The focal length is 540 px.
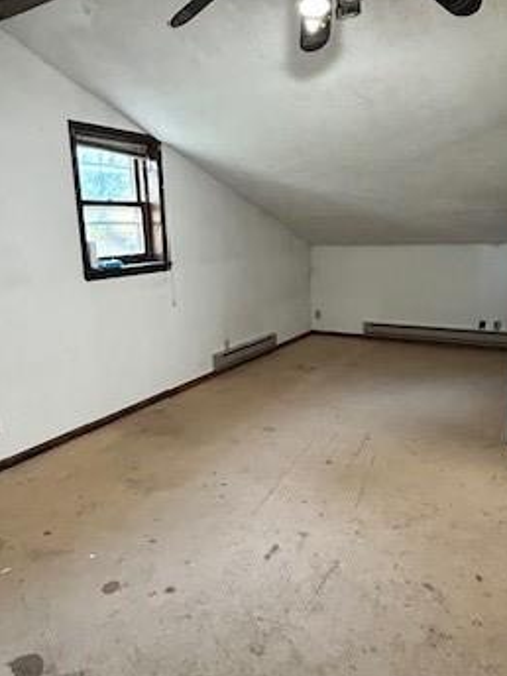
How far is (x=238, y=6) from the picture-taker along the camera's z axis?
253cm

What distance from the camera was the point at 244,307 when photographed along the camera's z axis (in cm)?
520

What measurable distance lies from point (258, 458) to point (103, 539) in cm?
107

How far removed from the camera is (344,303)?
20.5 feet

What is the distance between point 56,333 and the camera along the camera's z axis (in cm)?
336

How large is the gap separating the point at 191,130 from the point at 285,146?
67 cm

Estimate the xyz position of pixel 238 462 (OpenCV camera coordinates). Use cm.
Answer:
(-9, 74, 312)

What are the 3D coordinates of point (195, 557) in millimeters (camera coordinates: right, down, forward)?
(-248, 934, 2235)

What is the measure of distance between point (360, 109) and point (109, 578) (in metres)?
2.86

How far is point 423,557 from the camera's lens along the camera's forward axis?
2.19 meters

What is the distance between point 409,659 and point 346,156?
3210 millimetres

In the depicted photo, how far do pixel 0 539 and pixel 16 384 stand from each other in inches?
39.7

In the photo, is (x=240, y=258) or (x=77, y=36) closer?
(x=77, y=36)

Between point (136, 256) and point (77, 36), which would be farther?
point (136, 256)

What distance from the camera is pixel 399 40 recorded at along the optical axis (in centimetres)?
263

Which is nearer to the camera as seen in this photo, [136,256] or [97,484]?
[97,484]

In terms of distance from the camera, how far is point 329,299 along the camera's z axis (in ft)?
20.8

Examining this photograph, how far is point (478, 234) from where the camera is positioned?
203 inches

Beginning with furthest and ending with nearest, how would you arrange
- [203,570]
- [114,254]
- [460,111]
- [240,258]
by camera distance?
[240,258]
[114,254]
[460,111]
[203,570]

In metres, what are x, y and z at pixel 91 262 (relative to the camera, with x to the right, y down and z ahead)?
(-1.07, -0.49, 3.56)

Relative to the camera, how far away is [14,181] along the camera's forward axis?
10.0 ft

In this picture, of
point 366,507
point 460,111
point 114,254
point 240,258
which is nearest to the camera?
point 366,507

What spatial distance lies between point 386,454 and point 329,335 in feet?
10.8
